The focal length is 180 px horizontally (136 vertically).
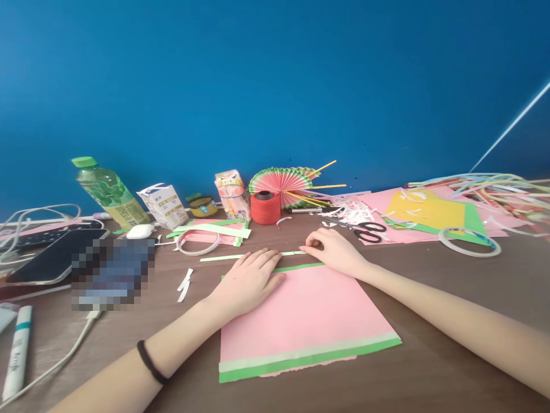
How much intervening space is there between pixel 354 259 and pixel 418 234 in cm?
20.1

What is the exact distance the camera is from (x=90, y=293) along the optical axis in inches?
10.55

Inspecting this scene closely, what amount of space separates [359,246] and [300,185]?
0.207 metres

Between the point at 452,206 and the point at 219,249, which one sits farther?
the point at 452,206

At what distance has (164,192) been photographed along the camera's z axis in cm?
36.0

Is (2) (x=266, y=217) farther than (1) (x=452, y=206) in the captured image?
No

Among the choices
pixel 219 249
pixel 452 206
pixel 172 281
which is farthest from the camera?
pixel 452 206

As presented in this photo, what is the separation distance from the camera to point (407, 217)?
0.442m

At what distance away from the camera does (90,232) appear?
32.9 centimetres

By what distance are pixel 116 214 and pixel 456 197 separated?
2.699 ft

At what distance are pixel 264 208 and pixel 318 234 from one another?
131 millimetres

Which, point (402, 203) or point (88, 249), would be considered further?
point (402, 203)

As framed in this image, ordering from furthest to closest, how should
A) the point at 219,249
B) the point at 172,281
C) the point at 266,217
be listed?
the point at 266,217
the point at 219,249
the point at 172,281

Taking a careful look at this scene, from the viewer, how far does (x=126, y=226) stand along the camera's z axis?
0.398m

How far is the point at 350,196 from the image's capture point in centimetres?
53.0

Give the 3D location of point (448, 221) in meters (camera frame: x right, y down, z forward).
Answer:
(0.382, 0.045, 0.423)

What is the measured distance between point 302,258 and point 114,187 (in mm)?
404

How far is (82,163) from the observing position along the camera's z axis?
1.008 ft

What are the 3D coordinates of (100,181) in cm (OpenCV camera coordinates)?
(-32.6, -6.2, 32.5)

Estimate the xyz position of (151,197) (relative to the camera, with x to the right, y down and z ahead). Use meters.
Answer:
(-0.237, -0.023, 0.339)

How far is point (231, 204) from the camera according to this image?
43.6cm

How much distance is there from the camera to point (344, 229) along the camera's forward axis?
1.353 feet

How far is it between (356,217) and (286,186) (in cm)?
19.1
